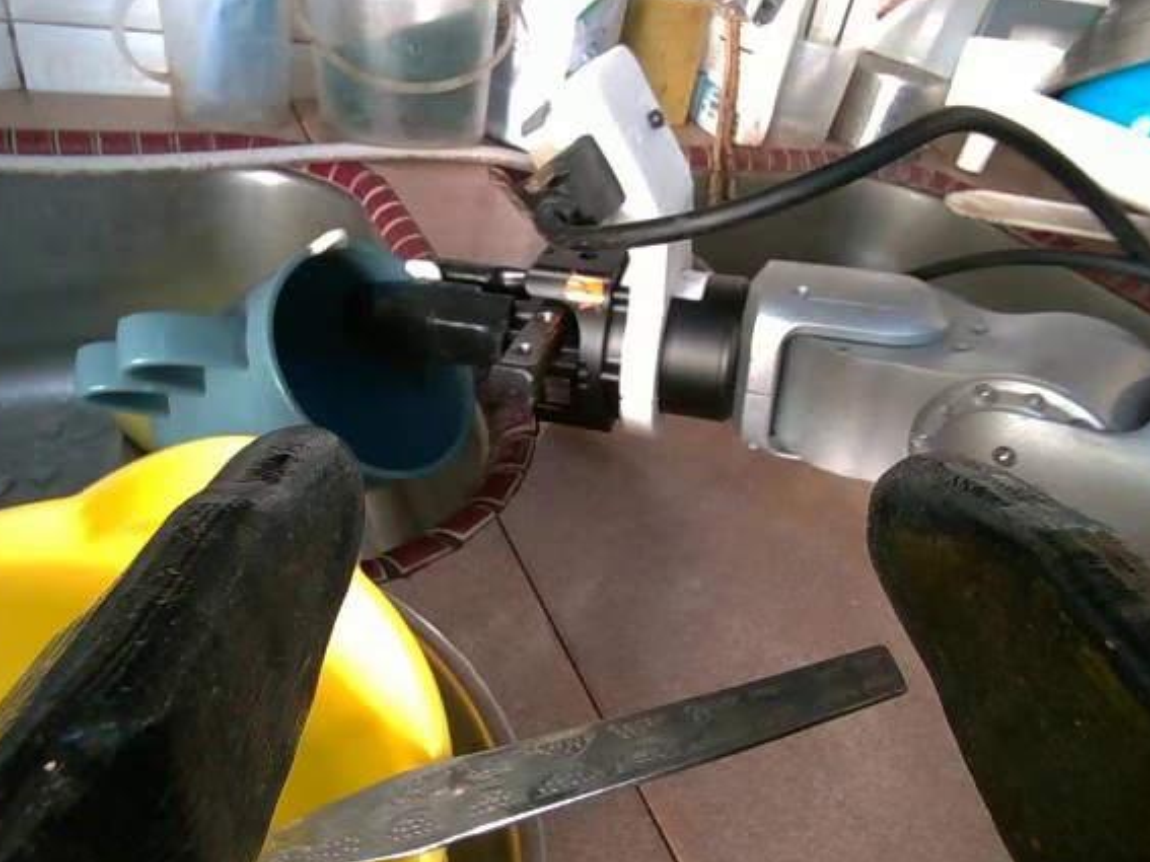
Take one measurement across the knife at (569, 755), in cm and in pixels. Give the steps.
Physical size: about 1.1 cm
Edge pixels: (561, 730), (583, 798)
Size in the image = sqrt((583 - 561)^2 + (798 - 730)^2) = 71 px
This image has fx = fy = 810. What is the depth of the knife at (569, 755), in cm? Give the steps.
Distance = focal length * physical size / size in the image = 810 * 1.1 / 71 = 12.5 cm
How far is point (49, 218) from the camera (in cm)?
43.4
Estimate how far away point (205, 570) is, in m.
0.068
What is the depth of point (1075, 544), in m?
0.072
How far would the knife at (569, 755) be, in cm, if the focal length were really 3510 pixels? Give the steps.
Distance = focal length * physical size / size in the image = 3510 * 1.1 / 71 = 54.4 cm
